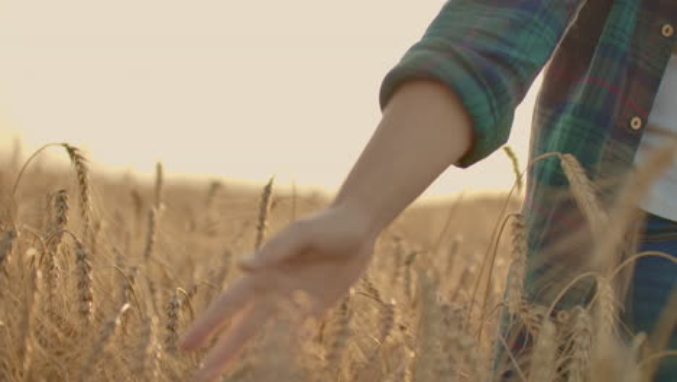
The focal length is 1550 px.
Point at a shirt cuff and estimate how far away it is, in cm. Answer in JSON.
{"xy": [465, 87], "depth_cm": 154.8}
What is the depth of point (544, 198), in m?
2.038
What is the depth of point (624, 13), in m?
1.955
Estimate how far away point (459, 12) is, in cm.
165.2
